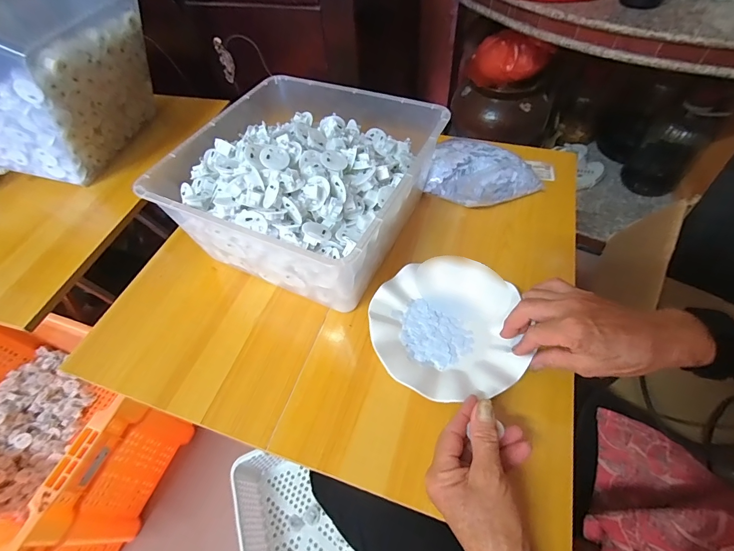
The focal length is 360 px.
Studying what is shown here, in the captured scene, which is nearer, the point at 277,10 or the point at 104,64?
the point at 104,64

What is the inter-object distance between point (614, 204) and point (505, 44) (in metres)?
0.599

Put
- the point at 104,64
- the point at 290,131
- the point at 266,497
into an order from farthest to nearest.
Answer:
the point at 266,497
the point at 104,64
the point at 290,131

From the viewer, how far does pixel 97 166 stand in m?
0.679

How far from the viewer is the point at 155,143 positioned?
784 millimetres

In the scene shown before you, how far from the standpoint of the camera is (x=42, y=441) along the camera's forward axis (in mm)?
847

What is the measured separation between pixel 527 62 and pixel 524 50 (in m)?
0.033

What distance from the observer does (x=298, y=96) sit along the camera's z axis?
582 millimetres

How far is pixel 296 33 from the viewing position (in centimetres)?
71.6

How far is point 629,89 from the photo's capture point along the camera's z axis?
1.105 meters

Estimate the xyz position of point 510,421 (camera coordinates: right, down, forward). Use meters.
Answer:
(0.152, 0.154, 0.383)

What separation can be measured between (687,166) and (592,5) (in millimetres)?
569

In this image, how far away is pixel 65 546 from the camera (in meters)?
0.619

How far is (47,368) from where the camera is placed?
0.980 m

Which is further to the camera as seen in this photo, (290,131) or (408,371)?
(290,131)

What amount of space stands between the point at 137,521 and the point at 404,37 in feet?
4.819

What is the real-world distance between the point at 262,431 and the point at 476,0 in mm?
1127

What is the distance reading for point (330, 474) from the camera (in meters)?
0.362

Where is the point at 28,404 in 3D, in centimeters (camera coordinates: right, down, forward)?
(-83.7, 32.0, 89.7)

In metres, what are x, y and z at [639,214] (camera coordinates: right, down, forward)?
(0.850, -0.191, 1.131)

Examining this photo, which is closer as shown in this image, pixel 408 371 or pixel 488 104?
pixel 408 371

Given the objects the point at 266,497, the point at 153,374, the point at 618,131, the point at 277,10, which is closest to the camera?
the point at 153,374

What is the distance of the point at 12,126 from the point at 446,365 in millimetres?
735
